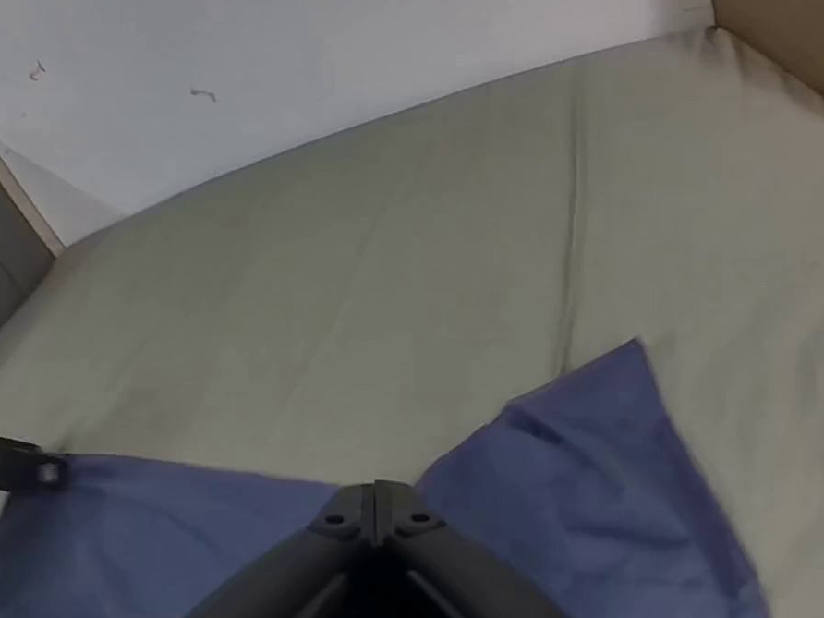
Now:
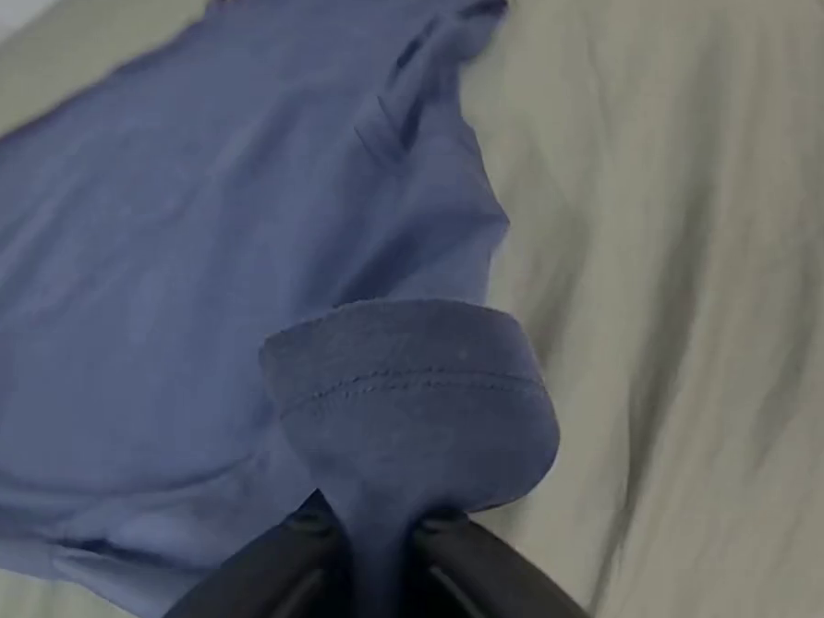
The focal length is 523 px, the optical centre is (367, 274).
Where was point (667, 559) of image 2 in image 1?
out of view
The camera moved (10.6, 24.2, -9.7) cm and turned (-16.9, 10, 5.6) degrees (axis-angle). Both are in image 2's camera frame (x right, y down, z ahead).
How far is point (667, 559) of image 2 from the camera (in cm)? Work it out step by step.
In image 1: out of view, so can't triangulate
Depth ≈ 15.0 cm
